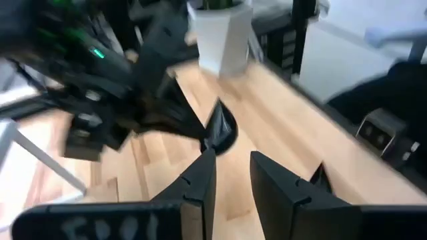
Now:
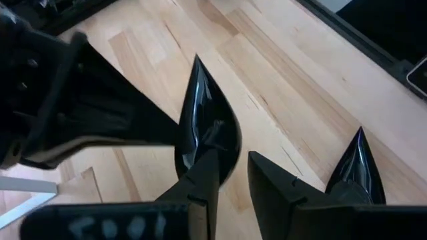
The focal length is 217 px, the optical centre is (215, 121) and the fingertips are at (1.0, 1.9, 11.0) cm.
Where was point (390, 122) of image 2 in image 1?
[345, 161]
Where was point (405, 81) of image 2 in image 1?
[357, 135]
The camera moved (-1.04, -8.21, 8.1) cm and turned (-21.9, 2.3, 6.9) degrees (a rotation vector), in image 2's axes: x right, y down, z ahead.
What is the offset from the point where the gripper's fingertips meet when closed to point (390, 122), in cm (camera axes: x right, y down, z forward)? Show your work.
Same point in image 1: (345, 161)
Lens distortion: small
Without the rotation = (345, 161) rotated by (21.9, -2.3, -6.9) degrees = (334, 62)
Parallax in y = 62 - 122 = -60 px
Pixels from centre = 62 - 121 = -59 px
Depth = (focal length * move down - pixels from centre * move ahead) / parallax = (217 * (-8.21) - (-59) * 8.1) / (-60) = (-1781.57 - (-477.9)) / (-60) = -1303.67 / (-60) = 21.7 cm
Right of the camera: about 17.8 cm
Down from the camera: about 0.0 cm
Offset = (right, down, depth) - fingertips = (17.8, 0.0, 21.7) - (1.0, 1.9, 11.0) = (16.8, -1.9, 10.7) cm
If I closed now, would that point be between the fingertips? no
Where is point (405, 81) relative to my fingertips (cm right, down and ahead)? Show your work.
Same point in image 1: (357, 135)
Lens distortion: small
Without the rotation = (357, 135) rotated by (21.9, -2.3, -6.9) degrees = (349, 33)
Parallax in x = 349 - 405 = -56 px
Pixels from centre = 349 - 215 = 134 px
Depth = (focal length * move right - pixels from centre * move ahead) / parallax = (217 * (-1.04) - 134 * 8.1) / (-56) = (-225.68 - 1085.4) / (-56) = -1311.08 / (-56) = 23.4 cm
Right of the camera: about 20.8 cm
Down from the camera: about -4.5 cm
Offset = (right, down, depth) - fingertips = (20.8, -4.5, 23.4) - (1.0, 1.9, 11.0) = (19.8, -6.4, 12.4) cm
If I closed now, would that point be between the fingertips? no
